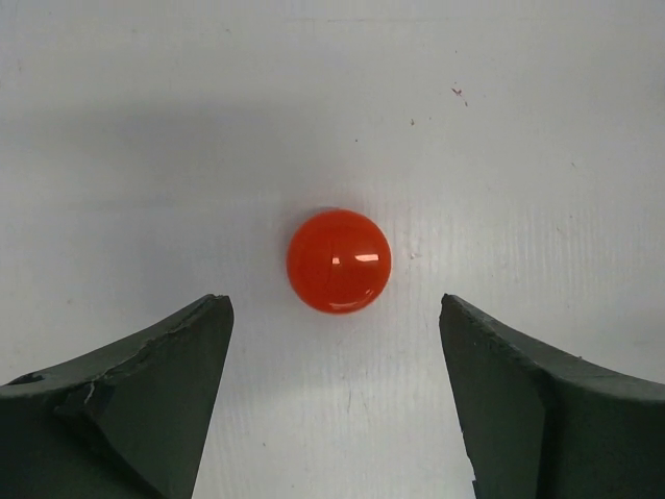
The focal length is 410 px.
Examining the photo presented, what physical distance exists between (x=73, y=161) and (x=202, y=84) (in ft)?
0.225

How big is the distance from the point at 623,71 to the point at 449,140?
10.3cm

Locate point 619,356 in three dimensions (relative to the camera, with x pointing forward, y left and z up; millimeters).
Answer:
(229, -163, -61)

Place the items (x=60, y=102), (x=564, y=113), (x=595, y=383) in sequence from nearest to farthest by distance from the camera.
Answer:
1. (x=595, y=383)
2. (x=60, y=102)
3. (x=564, y=113)

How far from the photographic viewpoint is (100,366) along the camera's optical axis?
8.1 cm

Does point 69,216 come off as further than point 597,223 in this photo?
No

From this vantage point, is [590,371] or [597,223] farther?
[597,223]

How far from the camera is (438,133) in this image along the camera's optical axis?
205mm

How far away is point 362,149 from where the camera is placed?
201 millimetres

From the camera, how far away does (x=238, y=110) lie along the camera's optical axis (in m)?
0.192

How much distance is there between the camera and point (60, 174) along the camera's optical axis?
0.185m

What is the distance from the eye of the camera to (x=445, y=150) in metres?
0.206

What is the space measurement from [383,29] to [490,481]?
0.191m

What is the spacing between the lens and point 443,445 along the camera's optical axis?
22.0 centimetres

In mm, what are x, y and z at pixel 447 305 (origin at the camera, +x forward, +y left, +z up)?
(137, -39, -19)

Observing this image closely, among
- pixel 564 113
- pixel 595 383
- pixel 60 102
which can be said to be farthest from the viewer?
pixel 564 113

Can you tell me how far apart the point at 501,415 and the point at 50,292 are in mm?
197

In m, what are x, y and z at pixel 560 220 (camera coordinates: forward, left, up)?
(0.217, -0.122, 0.016)

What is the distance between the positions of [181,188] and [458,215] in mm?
137

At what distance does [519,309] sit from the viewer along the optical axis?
219 millimetres

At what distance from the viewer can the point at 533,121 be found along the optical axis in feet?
0.690

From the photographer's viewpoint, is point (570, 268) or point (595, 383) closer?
point (595, 383)

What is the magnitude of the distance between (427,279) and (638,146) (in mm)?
137
